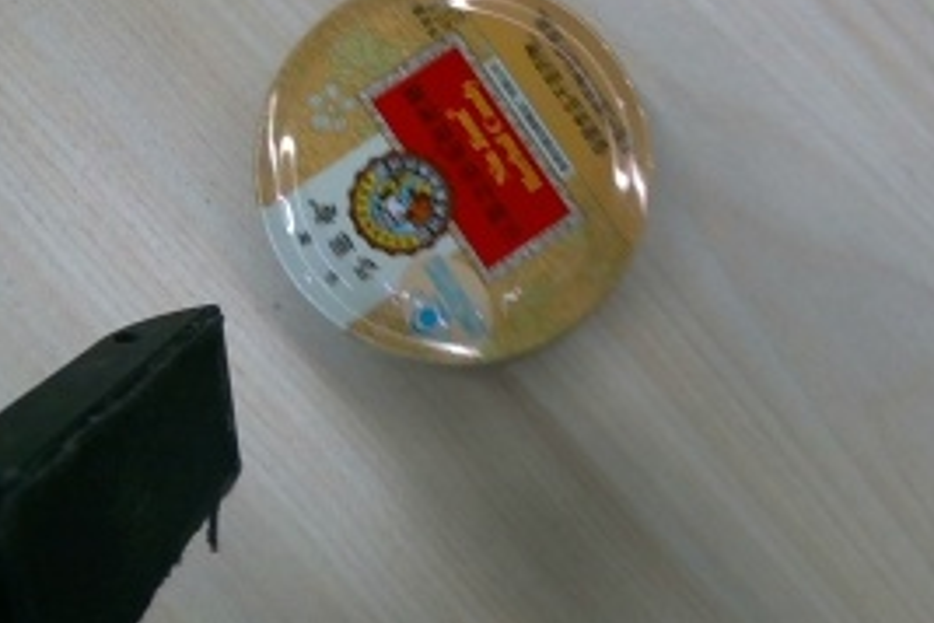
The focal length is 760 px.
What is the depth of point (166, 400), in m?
0.075
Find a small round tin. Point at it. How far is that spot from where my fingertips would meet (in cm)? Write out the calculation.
Where the fingertips would meet: at (594, 330), depth ~ 11.2 cm
Small round tin: at (453, 162), depth ~ 13.0 cm
Forward = object depth - fingertip depth = 13.0 - 11.2 = 1.8 cm
Right of the fingertips ~ -2.3 cm
Down from the fingertips ~ -2.8 cm
Total distance = sqrt(forward**2 + right**2 + down**2) = sqrt(1.8**2 + (-2.3)**2 + (-2.8)**2) = 4.0 cm
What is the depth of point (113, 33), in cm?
15.2
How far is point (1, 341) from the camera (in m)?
0.149
